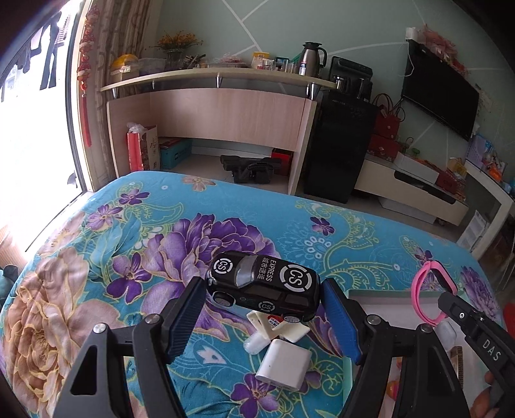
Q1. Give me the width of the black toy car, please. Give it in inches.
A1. 1.3

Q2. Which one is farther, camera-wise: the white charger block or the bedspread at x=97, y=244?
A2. bedspread

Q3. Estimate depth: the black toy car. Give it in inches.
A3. 4.1

